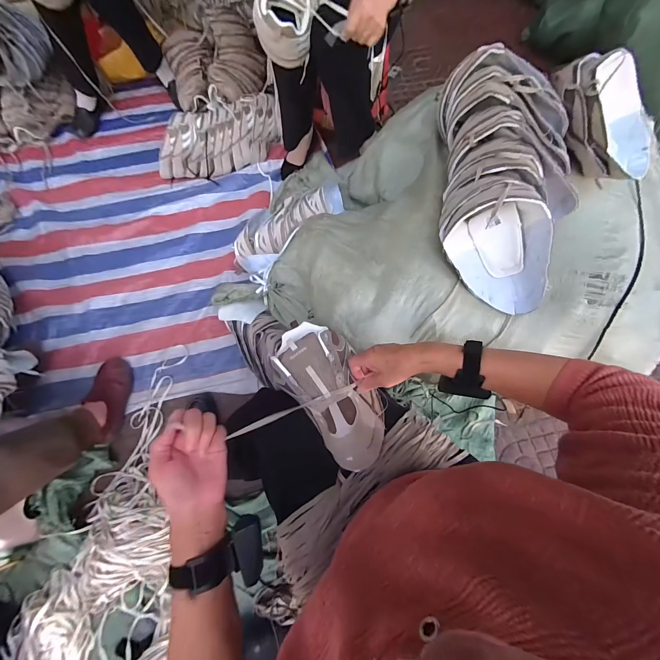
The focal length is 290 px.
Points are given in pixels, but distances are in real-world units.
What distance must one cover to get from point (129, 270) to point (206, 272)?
0.258 m

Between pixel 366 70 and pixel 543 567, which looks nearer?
pixel 543 567

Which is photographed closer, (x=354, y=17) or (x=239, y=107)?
(x=354, y=17)

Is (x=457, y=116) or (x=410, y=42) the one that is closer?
(x=457, y=116)

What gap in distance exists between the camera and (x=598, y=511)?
173 millimetres

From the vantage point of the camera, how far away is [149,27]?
1.061m

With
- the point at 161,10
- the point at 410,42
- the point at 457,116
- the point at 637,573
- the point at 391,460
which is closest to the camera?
the point at 637,573

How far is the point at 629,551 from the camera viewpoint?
0.152m

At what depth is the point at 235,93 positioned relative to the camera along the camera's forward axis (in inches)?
41.62

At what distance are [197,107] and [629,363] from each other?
1.569m

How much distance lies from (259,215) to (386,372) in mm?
815

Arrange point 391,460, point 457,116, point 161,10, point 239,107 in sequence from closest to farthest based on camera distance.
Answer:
1. point 391,460
2. point 457,116
3. point 239,107
4. point 161,10

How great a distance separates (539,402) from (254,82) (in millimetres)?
1425

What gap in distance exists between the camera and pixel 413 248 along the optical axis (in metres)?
0.630

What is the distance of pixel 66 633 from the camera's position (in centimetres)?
61.4

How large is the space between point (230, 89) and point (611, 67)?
42.98 inches

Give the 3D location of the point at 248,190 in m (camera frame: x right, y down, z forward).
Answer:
(-0.317, -0.544, 1.130)

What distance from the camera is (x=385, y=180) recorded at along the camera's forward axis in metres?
0.945

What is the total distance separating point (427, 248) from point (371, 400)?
348mm

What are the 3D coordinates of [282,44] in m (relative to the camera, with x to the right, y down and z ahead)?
(-0.110, -0.666, 0.674)

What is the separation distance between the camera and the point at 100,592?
644mm

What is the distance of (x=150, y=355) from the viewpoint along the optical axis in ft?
2.965

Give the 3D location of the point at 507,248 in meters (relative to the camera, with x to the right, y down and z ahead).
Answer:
(0.344, -0.158, 0.561)
